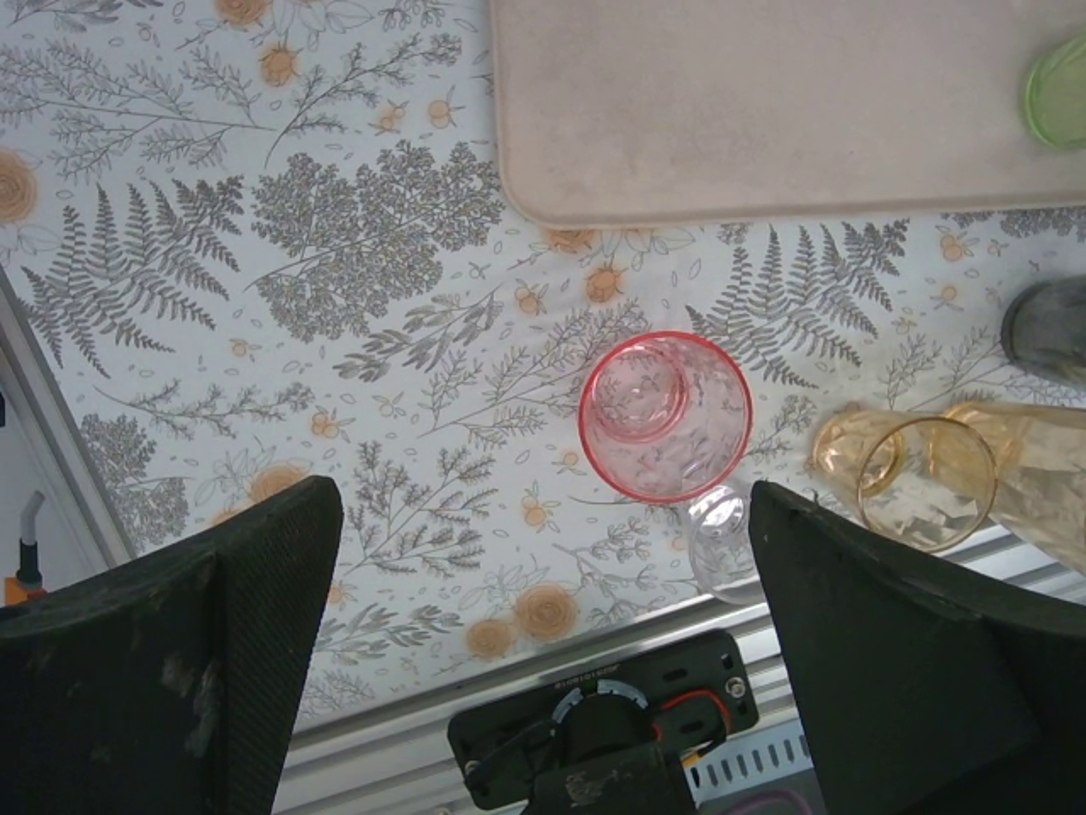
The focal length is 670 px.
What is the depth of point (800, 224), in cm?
39.2
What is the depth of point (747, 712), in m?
0.432
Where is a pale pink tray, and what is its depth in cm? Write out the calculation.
Position in the image: (650, 111)
Opposite edges: (498, 113), (1018, 113)
Size in the image = 1018 - 498 = 520 px
Real size ≈ 30.1 cm
Distance = focal length × real size / size in the image = 670 × 30.1 / 520 = 38.8 cm
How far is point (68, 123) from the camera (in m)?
0.374
